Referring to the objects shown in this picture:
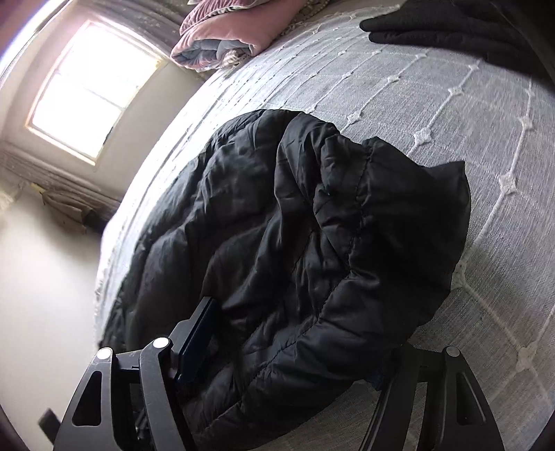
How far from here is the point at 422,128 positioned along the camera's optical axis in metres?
0.123

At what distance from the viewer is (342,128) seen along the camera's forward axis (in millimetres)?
178

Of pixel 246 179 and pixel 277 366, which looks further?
pixel 246 179

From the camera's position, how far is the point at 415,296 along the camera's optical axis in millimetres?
69

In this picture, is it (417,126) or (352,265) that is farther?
(417,126)

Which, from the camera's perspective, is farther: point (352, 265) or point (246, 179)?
point (246, 179)

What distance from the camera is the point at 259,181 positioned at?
128 millimetres

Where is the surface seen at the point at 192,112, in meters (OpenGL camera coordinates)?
(-0.356, 0.539, -0.718)

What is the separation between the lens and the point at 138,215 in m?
0.601

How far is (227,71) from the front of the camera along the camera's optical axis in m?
0.710

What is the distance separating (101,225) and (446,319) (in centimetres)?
259.8

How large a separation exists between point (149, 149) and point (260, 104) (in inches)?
84.70

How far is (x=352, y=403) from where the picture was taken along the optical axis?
9.4cm

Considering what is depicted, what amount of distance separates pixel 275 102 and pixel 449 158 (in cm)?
27.3

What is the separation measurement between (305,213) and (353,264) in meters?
0.039

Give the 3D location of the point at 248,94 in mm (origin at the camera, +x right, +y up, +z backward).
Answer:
(-64, 323, -384)

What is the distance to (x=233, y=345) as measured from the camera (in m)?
0.113

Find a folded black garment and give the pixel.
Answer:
(451, 27)

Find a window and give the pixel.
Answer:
(90, 90)
